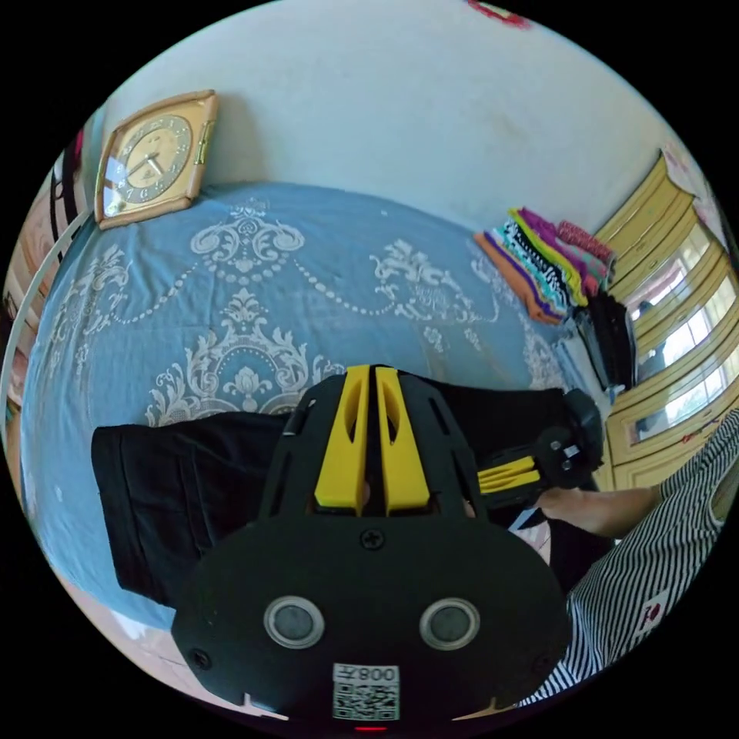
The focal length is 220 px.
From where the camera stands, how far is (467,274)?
3.427 feet

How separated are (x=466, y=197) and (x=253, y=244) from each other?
1.480 m

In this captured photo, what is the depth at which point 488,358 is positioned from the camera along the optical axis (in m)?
0.802

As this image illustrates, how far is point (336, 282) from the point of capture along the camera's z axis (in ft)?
2.253

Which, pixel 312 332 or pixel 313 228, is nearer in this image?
pixel 312 332

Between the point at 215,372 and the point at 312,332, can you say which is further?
the point at 312,332

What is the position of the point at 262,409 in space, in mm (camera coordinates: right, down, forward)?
(-252, 74, 460)

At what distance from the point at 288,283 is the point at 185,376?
1.332 ft

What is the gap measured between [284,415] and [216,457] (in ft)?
0.550

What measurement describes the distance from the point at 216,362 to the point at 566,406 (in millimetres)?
1528

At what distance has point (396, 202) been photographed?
3.731 ft

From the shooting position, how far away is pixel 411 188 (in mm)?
1074

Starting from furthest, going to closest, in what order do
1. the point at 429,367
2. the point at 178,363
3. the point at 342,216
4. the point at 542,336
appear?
the point at 542,336
the point at 342,216
the point at 429,367
the point at 178,363

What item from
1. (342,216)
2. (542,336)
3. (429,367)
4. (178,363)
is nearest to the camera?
(178,363)

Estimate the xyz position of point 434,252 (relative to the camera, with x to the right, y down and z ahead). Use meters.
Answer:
(0.329, -0.655, 1.006)

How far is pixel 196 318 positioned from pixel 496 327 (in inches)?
46.41

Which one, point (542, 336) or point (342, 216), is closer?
point (342, 216)

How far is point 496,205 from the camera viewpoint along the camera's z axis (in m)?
1.214

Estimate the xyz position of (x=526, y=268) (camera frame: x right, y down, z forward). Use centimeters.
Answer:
(100.1, -70.4, 109.4)

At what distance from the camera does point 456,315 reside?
33.32 inches

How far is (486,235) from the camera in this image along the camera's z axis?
1255mm

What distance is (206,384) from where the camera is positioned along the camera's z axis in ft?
1.404

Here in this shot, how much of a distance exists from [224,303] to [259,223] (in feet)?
1.455
